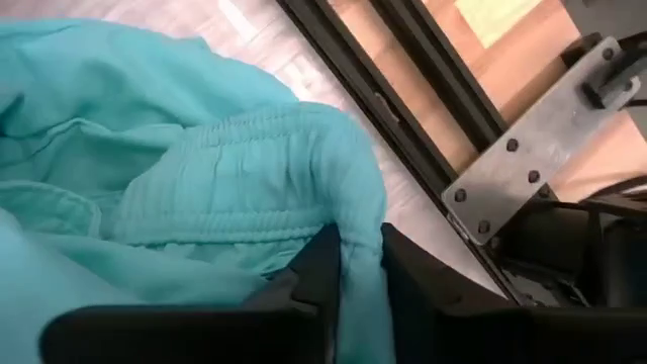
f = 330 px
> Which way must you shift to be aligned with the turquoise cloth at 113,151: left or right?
left
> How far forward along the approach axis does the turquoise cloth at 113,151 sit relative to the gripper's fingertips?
6.3cm
